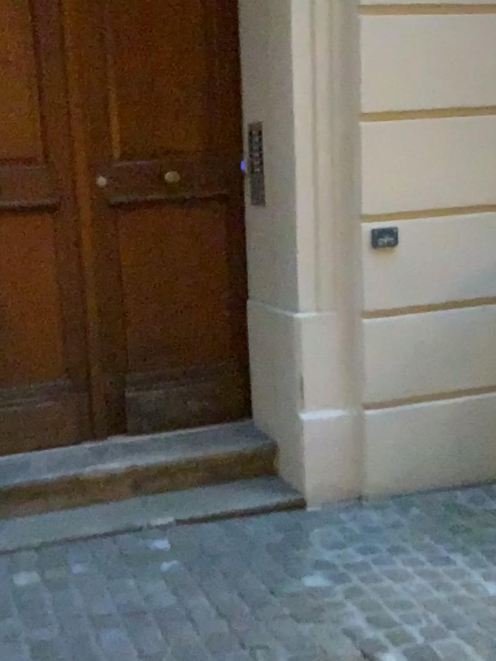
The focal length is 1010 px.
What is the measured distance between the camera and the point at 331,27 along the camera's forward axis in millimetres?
3706

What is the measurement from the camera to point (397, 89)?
3865mm

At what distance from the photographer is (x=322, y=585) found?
10.9ft

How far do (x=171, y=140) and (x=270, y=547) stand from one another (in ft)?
5.62

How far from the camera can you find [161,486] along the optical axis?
4094 mm

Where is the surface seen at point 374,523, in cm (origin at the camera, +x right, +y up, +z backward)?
(48, -74, -386)

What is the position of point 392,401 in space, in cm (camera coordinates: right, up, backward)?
(58, -28, -408)

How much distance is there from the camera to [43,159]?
4.01m

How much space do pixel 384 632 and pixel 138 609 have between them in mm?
765

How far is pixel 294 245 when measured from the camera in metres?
3.94

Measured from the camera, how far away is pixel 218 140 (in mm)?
4277

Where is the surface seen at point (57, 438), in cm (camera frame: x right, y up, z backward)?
(-79, -45, -419)

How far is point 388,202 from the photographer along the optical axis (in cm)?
392

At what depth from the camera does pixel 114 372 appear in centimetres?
425
